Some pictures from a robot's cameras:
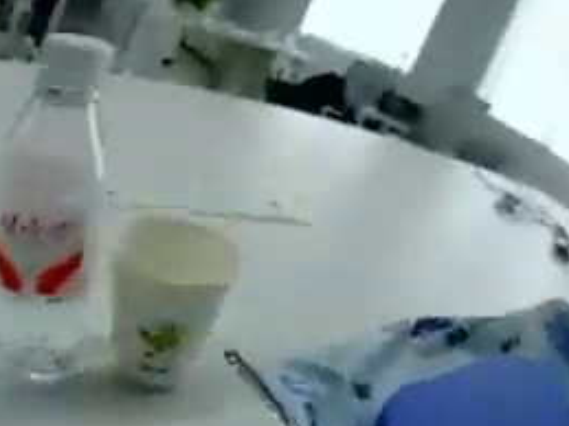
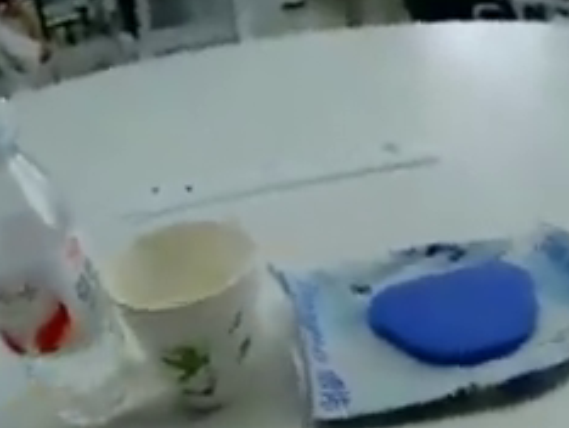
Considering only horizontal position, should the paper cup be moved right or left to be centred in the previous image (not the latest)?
right
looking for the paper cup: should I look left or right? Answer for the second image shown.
left
